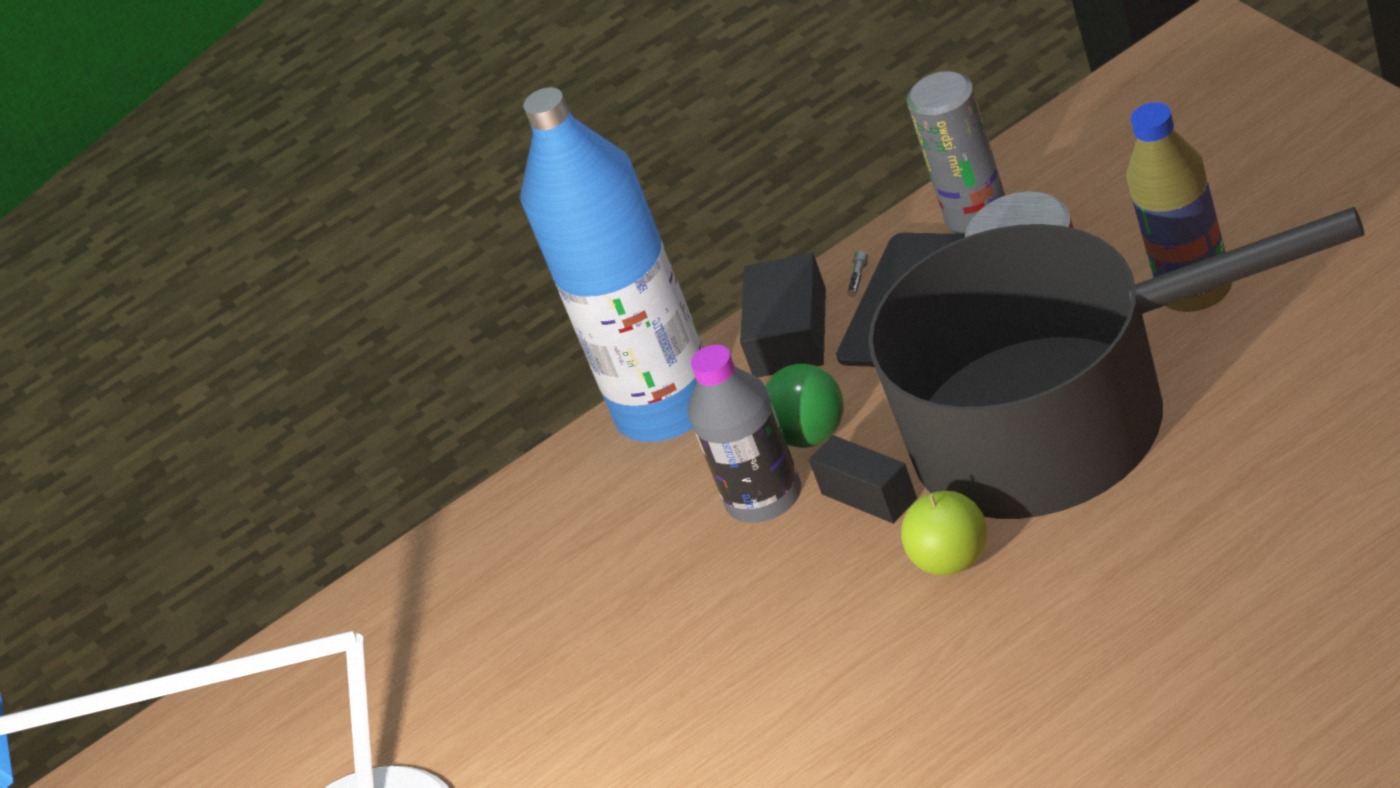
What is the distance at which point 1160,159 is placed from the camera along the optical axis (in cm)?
250.2

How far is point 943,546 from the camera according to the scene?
95.09 inches

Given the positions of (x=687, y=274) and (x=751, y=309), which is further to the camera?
(x=687, y=274)

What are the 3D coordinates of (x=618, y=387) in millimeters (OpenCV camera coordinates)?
(-63, -5, 2624)

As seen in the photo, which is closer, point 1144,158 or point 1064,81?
point 1144,158

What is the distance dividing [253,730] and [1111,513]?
2.178 ft

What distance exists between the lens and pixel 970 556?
7.955 ft

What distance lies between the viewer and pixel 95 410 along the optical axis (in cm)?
447.4

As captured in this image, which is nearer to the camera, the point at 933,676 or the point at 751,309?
the point at 933,676

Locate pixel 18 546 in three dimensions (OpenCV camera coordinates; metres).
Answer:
(-0.870, 0.195, 4.310)

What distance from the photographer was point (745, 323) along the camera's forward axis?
2666 millimetres

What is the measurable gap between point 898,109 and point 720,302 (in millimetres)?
398

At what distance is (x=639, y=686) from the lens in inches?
96.90

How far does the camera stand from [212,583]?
414.5 centimetres

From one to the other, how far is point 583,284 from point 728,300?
67.34 inches

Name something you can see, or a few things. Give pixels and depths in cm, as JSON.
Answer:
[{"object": "bottle", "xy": [741, 438], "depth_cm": 249.7}]

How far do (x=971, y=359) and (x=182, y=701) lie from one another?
662 mm

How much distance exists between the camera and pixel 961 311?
2.580 m
